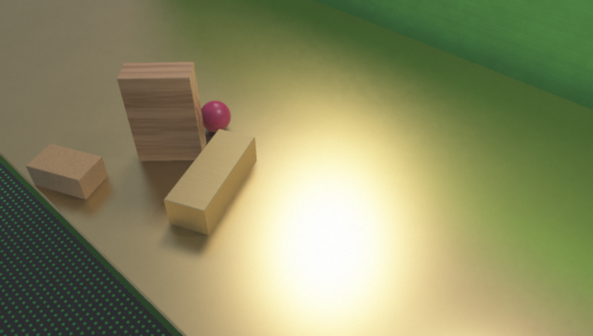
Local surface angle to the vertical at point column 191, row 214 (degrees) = 0
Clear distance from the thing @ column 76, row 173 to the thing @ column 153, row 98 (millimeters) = 43
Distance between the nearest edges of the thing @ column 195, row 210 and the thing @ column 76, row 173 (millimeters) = 114
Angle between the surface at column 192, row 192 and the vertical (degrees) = 90
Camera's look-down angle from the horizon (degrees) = 42
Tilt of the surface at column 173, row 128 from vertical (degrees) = 0
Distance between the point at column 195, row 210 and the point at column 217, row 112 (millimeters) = 177
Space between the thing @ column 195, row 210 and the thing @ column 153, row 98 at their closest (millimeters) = 16
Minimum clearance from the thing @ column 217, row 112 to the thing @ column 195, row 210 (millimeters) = 31
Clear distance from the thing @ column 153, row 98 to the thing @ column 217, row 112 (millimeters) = 12
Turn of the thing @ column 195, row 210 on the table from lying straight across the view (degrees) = 69
